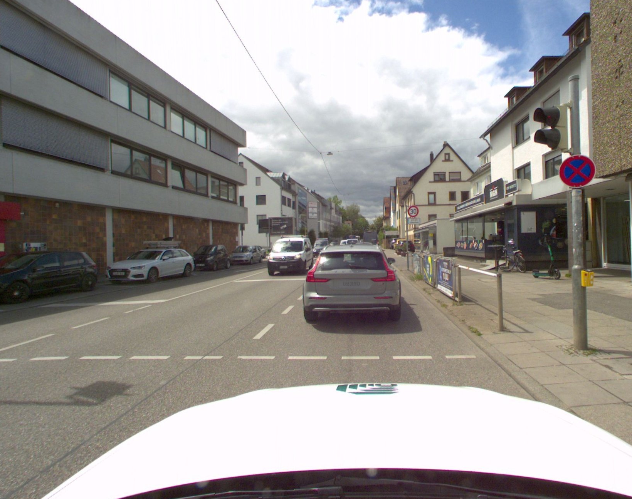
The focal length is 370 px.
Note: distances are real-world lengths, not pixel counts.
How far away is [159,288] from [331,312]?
1011 cm

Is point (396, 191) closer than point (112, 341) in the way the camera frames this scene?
No

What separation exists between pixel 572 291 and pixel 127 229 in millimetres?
21243

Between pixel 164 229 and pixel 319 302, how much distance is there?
2105 cm

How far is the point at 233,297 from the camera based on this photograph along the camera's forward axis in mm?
10872

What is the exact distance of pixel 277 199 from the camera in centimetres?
6257

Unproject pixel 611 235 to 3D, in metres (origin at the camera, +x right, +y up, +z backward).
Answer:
(11.67, 0.54, -13.38)

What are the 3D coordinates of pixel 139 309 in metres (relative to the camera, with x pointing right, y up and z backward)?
(-4.15, -1.42, -9.61)

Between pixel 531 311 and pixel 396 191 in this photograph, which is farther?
pixel 396 191

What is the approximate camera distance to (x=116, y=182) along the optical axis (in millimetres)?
20229

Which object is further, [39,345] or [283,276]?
[283,276]

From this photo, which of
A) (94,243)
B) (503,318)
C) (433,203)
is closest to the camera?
(503,318)

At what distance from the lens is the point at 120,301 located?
11640mm

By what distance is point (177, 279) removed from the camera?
18815 mm

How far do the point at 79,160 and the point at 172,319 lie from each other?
1452cm

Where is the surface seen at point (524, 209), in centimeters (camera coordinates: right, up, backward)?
(869, 163, -1451)

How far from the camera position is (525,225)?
47.7 feet

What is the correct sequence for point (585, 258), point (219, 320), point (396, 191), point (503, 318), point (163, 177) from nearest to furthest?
1. point (503, 318)
2. point (219, 320)
3. point (585, 258)
4. point (163, 177)
5. point (396, 191)

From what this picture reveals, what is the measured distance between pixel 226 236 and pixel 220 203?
3.40m

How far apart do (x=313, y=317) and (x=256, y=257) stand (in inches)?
922

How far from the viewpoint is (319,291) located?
6.47 metres

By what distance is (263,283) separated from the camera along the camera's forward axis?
14.2 metres

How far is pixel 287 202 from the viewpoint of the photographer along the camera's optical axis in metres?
66.2
